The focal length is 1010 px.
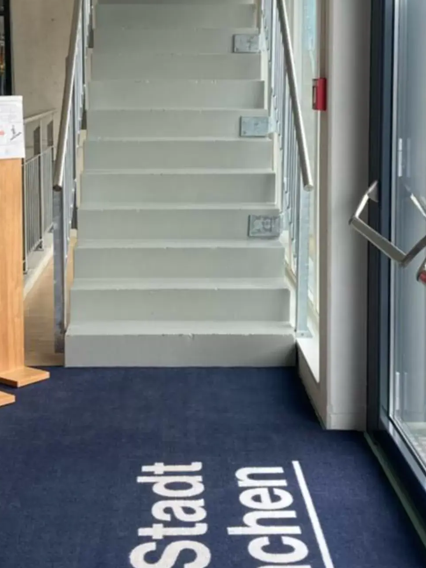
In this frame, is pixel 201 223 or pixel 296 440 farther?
pixel 201 223

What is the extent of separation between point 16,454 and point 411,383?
1.57 m

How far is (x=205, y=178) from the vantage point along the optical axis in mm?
5953

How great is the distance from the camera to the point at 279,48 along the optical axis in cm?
642

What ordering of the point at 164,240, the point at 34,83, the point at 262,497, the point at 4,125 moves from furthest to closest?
the point at 34,83 → the point at 164,240 → the point at 4,125 → the point at 262,497

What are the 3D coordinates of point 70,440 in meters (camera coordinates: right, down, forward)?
(-0.59, 0.64, 4.23)

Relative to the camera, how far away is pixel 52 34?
8.46 m

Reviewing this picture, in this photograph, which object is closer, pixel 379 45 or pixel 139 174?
pixel 379 45

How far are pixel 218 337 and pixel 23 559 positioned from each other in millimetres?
2105

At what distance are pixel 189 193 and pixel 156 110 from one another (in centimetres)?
74

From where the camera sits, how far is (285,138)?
6058mm

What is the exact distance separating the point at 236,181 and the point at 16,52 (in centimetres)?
340

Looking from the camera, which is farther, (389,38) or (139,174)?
(139,174)

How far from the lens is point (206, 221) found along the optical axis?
5793mm

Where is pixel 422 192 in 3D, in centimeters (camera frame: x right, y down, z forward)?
(75, -33, 364)

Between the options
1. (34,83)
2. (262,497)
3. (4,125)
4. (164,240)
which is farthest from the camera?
(34,83)

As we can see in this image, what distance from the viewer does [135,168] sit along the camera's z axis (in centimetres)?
612

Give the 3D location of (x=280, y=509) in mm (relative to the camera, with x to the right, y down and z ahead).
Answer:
(229, 773, 3599)

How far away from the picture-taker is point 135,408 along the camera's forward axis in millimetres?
4598

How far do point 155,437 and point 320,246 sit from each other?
1.07 meters

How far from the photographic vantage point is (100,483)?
3809 mm

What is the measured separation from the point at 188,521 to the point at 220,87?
3636mm

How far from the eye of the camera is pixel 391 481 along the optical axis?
384 cm
